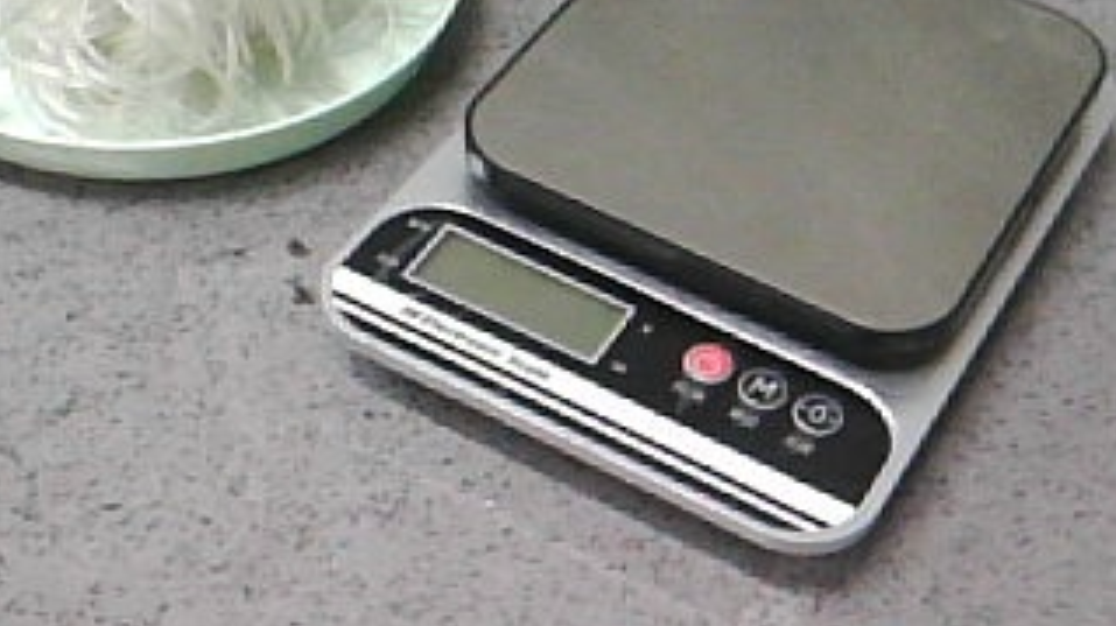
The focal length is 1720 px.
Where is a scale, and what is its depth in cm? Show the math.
Location: (722, 236)
Edge pixels: (508, 63), (981, 341)
Apparent span = sqrt((981 - 508)^2 + (341 - 63)^2) = 549 px
Actual span: about 14.2 cm
Distance from the camera = focal length * actual span / apparent span = 1720 * 14.2 / 549 = 44.5 cm
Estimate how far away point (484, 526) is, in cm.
40.5
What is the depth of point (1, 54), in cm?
46.4
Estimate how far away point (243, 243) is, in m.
0.456
